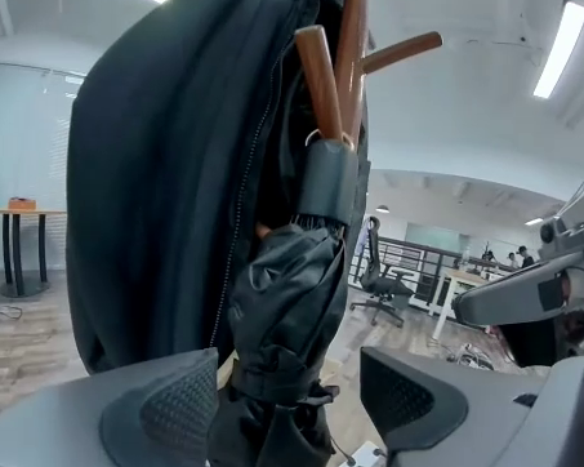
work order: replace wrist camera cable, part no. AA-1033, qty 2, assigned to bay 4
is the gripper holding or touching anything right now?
it doesn't look like it's gripping anything, the jaws are open on either side of a folded black umbrella.

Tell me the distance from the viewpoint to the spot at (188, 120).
128 mm.

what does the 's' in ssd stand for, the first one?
solid

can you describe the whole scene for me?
it's a bright indoor space that looks like an office or workshop, with a wood-look floor and long ceiling lights. a big black bag and a folded black umbrella hang up close in front of a two-fingered gripper. farther back there's an office chair, some tables, a railing and a few people.

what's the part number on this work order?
AA-1033

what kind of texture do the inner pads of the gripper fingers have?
they have a dark, bumpy grid-like texture.

